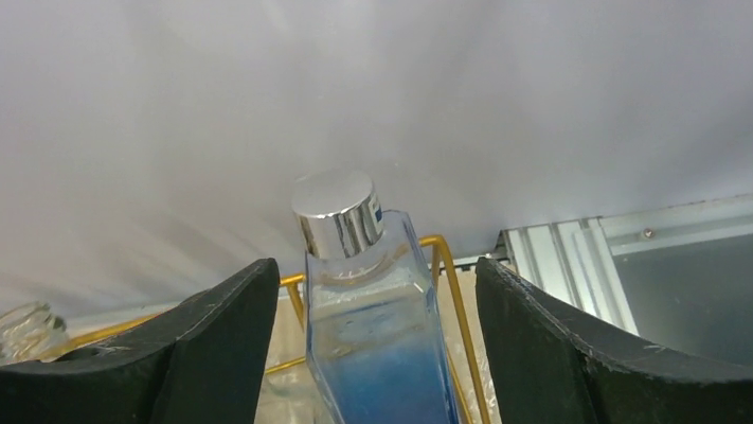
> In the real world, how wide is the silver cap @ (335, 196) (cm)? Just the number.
3.0
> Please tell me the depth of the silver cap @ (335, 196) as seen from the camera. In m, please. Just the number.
0.170
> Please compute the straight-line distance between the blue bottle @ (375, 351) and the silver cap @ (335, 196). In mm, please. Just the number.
70
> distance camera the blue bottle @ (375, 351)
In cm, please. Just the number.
19.4
